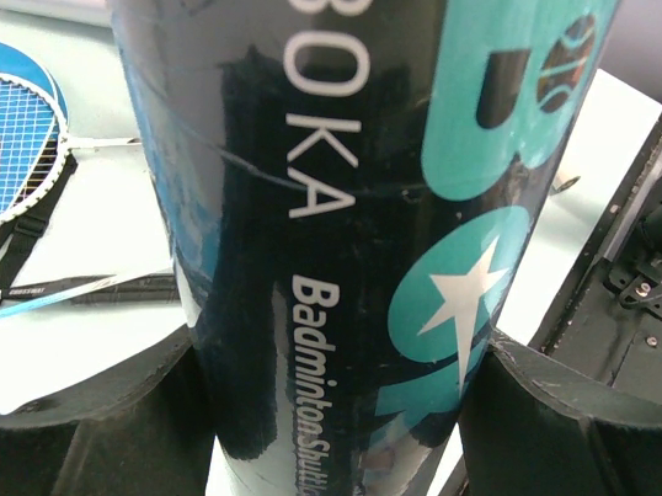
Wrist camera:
how far away is pixel x=540, y=223 from the camera in this shot
(A) 0.526 metres
(B) 0.855 metres
-> (A) 0.526 metres
Camera distance of pixel x=52, y=166?
(A) 0.288 metres
(B) 0.454 metres
-> (B) 0.454 metres
Relative to the camera, is pixel x=249, y=473 nearer than pixel x=32, y=15?
(A) Yes
(B) No
-> (A) Yes
Pixel x=52, y=166 is how far from pixel x=540, y=223?
(A) 1.103 metres
(B) 1.639 metres
(C) 0.743 metres
(D) 0.500 metres
-> (D) 0.500 metres
What's the range from the camera to pixel x=137, y=238?
(A) 0.292 metres
(B) 0.451 metres
(C) 0.189 metres
(D) 0.122 metres
-> (B) 0.451 metres
Estimate how far from the lens pixel x=624, y=366 is.
(A) 0.442 metres
(B) 2.098 metres
(C) 1.248 metres
(D) 0.743 metres
-> (A) 0.442 metres
